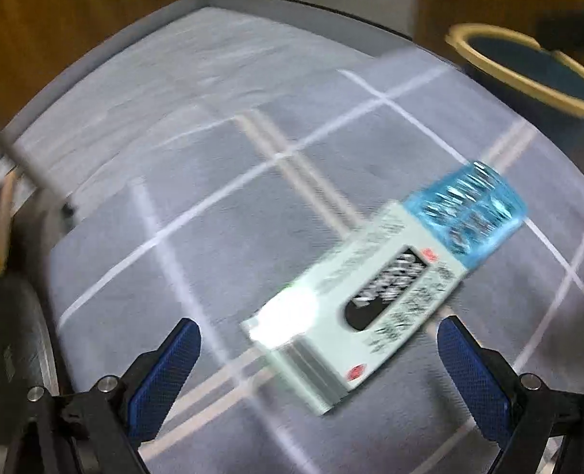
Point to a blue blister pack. (469, 214)
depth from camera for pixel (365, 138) 245 millimetres.
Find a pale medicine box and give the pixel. (359, 310)
